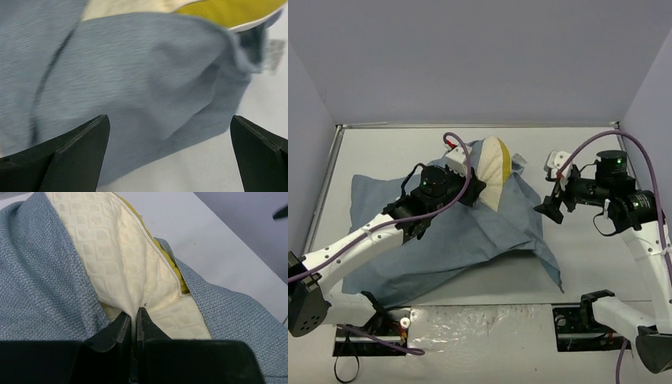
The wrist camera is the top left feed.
From the hand's current position, the pillowcase located at (130, 65) is to the left.
Seen from the camera, the pillowcase located at (130, 65) lies at a depth of 18.2 cm.
